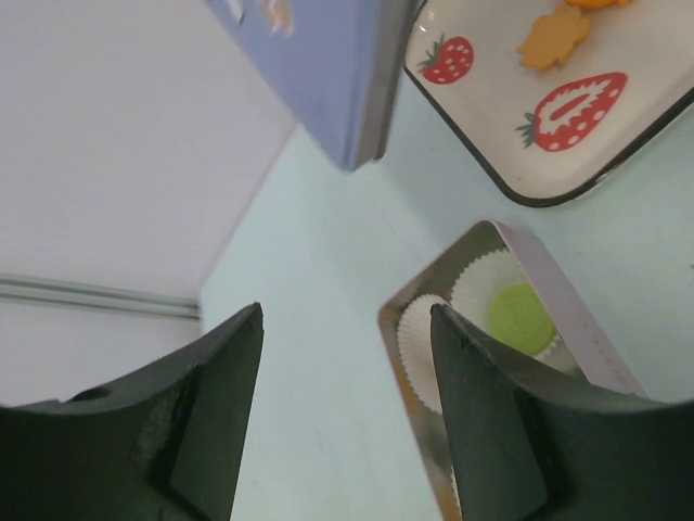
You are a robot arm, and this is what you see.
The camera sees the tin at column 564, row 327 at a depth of 21.7 cm.
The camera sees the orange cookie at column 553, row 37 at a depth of 27.8 cm.
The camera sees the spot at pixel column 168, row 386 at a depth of 7.8 cm.
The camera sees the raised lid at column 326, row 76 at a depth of 12.2 cm.
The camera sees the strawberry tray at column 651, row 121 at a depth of 23.3 cm.
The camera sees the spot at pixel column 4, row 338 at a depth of 58.8 cm.
